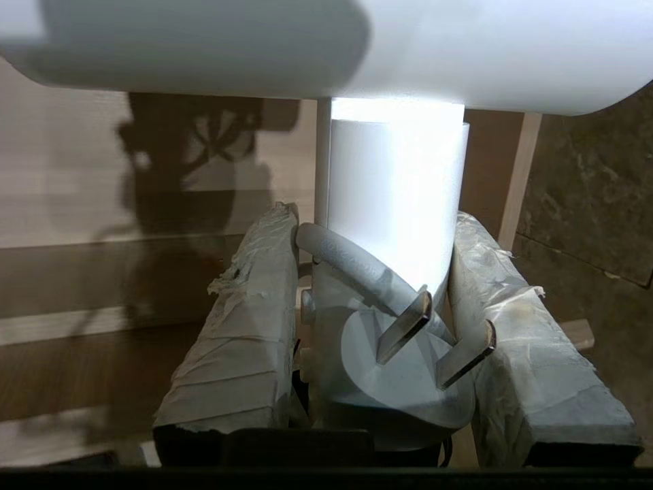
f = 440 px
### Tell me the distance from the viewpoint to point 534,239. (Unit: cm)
Roughly 49.0 cm.

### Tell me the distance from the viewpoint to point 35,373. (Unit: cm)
Roughly 24.9 cm.

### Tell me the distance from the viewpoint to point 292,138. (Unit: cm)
Roughly 39.8 cm.

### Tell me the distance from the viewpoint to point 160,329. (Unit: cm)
Roughly 29.9 cm.

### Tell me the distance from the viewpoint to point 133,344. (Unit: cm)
Roughly 28.1 cm.

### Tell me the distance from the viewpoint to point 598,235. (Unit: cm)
Roughly 41.5 cm.

